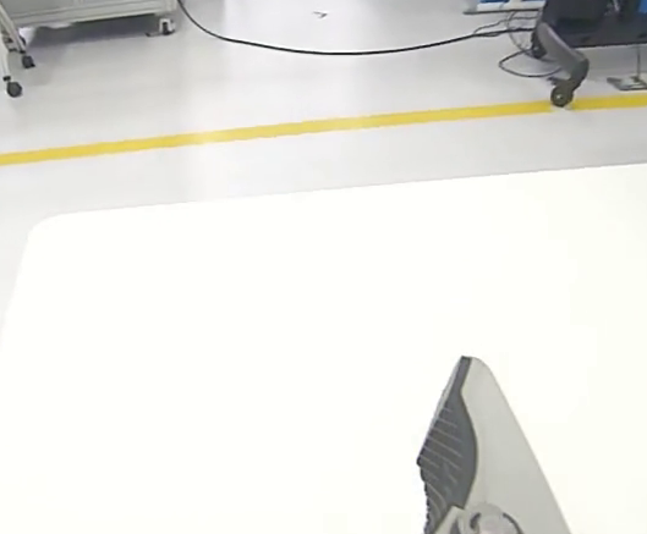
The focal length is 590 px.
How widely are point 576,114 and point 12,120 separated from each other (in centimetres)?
213.2

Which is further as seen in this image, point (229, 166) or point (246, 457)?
point (229, 166)

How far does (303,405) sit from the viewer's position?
354 millimetres

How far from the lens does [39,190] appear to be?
6.154ft

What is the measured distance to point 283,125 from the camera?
2.271m

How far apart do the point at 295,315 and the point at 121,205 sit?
1.566m

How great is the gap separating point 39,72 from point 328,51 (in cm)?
133.8

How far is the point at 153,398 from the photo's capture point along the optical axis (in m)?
0.346

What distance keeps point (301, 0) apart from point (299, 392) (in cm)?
337.7

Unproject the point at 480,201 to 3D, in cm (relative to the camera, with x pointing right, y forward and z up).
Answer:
(12.4, 52.8, 5.2)

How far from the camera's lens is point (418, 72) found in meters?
2.630

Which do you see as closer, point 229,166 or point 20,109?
point 229,166

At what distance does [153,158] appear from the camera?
80.99 inches

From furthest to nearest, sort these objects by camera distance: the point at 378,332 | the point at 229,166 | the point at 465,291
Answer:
the point at 229,166 → the point at 465,291 → the point at 378,332

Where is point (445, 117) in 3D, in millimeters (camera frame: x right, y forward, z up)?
(424, 2334, 529)

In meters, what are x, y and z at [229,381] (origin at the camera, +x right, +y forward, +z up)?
(-0.057, 0.363, -0.072)

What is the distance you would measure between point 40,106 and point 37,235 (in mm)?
2227

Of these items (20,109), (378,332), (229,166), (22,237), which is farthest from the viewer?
(20,109)

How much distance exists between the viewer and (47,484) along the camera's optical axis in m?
0.293

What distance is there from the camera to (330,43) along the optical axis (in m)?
2.893

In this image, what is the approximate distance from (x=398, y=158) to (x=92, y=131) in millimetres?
1133

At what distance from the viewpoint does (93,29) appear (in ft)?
10.000

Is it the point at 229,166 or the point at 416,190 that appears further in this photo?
the point at 229,166
